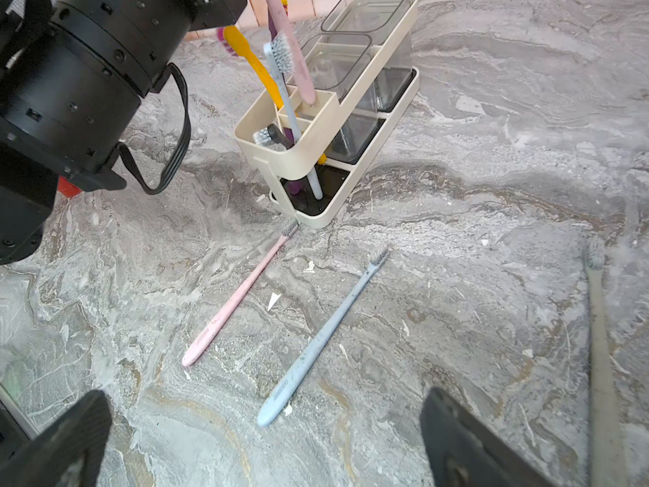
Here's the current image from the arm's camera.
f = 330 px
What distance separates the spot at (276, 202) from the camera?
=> 388 mm
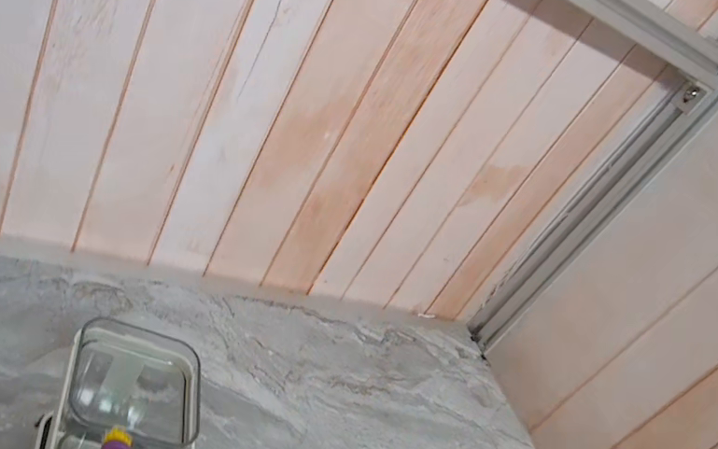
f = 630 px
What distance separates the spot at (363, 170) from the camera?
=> 644 mm
